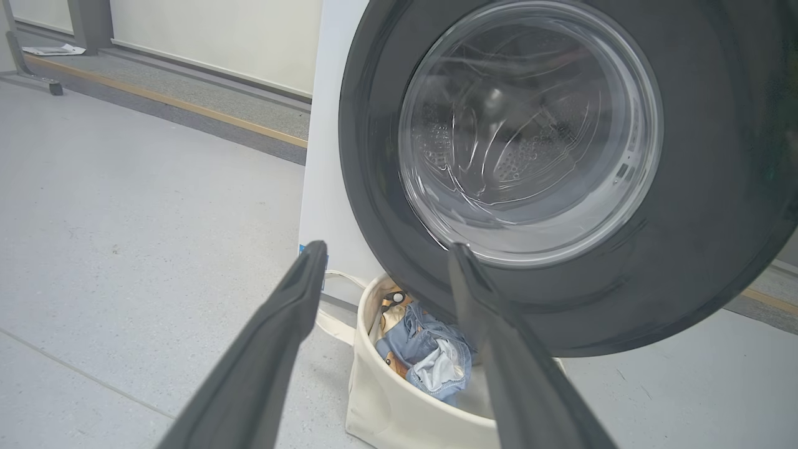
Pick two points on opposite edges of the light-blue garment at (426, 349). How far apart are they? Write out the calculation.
Physical size ~ 14.0 cm
Endpoints: (393, 326), (468, 380)
Apparent size = sqrt((468 - 393)**2 + (380 - 326)**2) = 92 px
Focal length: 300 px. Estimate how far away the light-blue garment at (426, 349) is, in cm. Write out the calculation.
Depth = focal length * physical size / apparent size = 300 * 14.0 / 92 = 45.7 cm
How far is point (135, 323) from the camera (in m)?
0.585
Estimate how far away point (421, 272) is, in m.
0.492
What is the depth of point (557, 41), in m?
0.379
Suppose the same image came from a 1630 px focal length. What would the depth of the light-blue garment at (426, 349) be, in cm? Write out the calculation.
Depth = focal length * physical size / apparent size = 1630 * 14.0 / 92 = 248.0 cm
